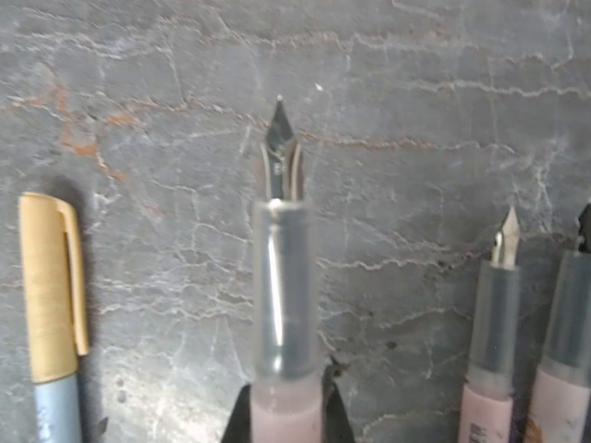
fingers to the pink pen seen at <285, 431> how far -> 2.4 cm
Does the tan cap seen at <50, 287> appear on the left or right relative to the tool tip? -> left
would 2.1 cm of forward travel leave the gripper short of the tan cap seen at <50, 287>
(yes/no) -> yes
